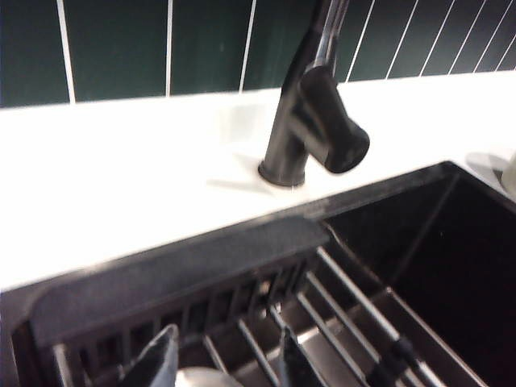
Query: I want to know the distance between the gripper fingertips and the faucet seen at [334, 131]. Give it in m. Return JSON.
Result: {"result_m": 0.189}
